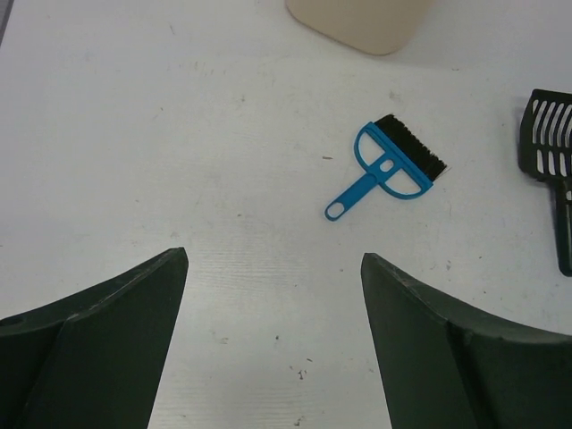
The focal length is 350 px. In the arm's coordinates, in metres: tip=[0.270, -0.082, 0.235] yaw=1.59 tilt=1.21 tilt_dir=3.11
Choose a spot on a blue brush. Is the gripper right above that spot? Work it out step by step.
Blue brush: pixel (406, 154)
Where the gripper would land: (254, 302)
Offset right in the image ~ 0.175 m
Offset up in the image ~ 0.176 m
Image right, in the arm's axes = (cos(yaw), sin(yaw)) = (cos(1.59), sin(1.59)) = (-0.019, 1.000)
Image up, in the arm's axes = (-sin(yaw), cos(yaw)) = (-1.000, -0.019)
Move = offset right * image right + offset up * image up = 0.175 * (-0.019, 1.000) + 0.176 * (-1.000, -0.019) = (-0.179, 0.172) m
Target = tip + move = (0.270, -0.082) + (-0.179, 0.172) = (0.091, 0.090) m
Distance to move = sqrt((-0.179)**2 + 0.172**2) = 0.248 m
Lined up (within 0.02 m)? 0.248 >= 0.02, so no
